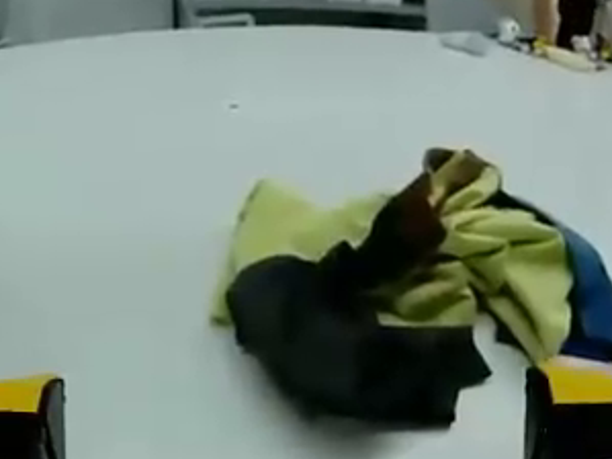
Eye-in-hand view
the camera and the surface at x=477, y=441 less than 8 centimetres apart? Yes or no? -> No.
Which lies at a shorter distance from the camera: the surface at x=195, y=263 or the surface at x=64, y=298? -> The surface at x=64, y=298 is in front.
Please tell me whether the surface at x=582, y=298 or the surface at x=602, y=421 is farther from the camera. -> The surface at x=582, y=298 is further away.
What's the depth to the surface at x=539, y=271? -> I'd estimate 26.2 centimetres.
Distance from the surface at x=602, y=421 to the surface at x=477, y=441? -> About 14.3 centimetres apart.
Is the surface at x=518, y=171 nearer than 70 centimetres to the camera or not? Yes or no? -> Yes.
